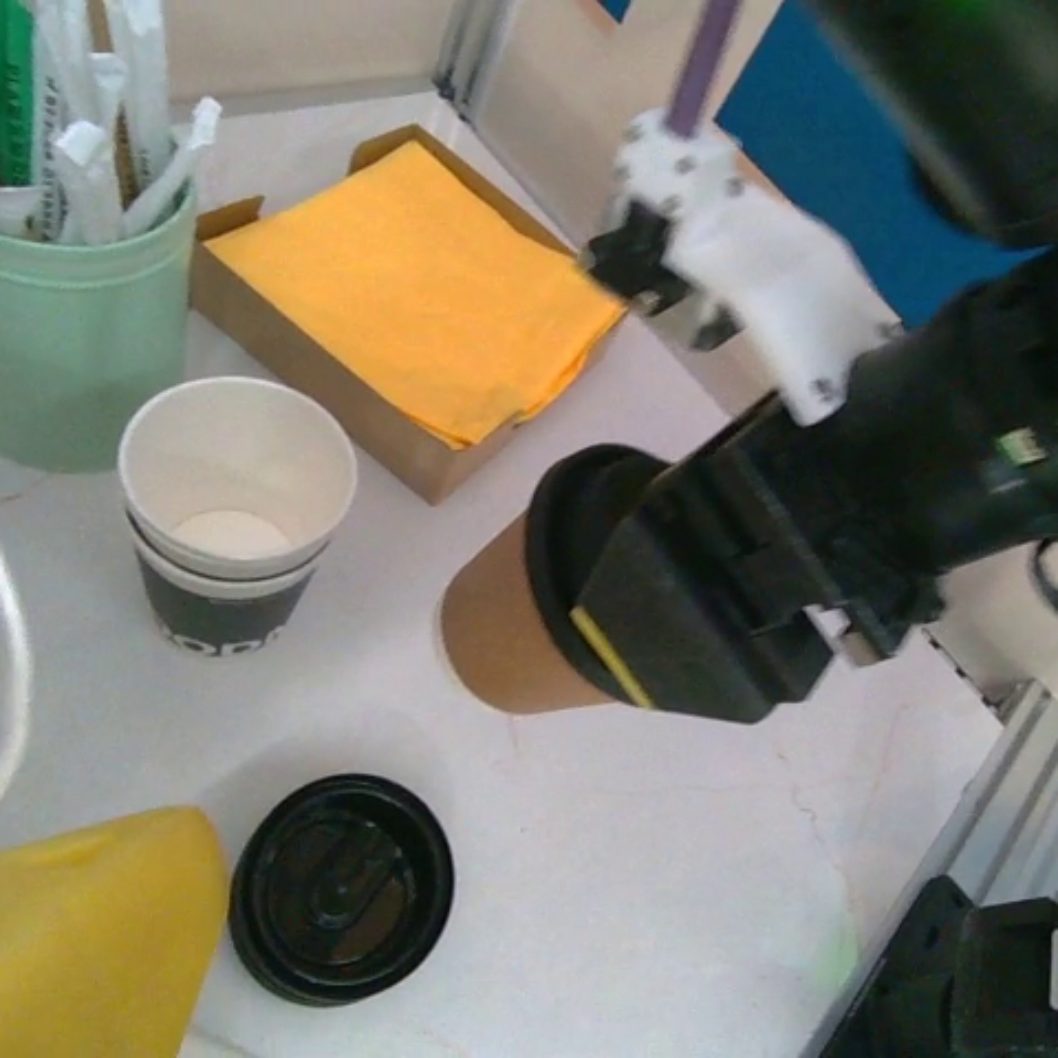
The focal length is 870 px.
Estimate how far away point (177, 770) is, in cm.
39.6
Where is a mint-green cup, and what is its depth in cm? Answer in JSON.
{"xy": [58, 336], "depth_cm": 36.6}
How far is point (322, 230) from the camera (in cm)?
54.7
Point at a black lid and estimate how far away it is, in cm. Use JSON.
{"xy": [342, 880], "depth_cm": 37.3}
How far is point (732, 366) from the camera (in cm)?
74.3
